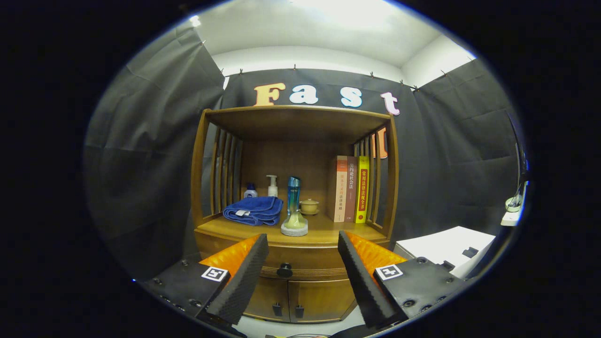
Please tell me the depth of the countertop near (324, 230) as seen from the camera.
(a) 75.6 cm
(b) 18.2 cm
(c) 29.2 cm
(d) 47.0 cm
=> (d) 47.0 cm
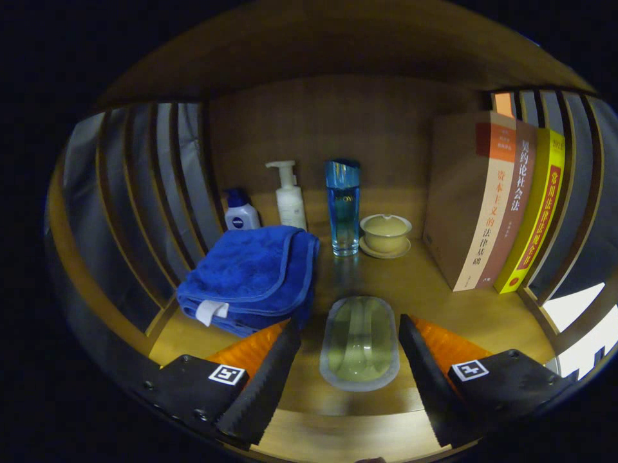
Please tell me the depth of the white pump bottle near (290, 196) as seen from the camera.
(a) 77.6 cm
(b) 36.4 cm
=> (b) 36.4 cm
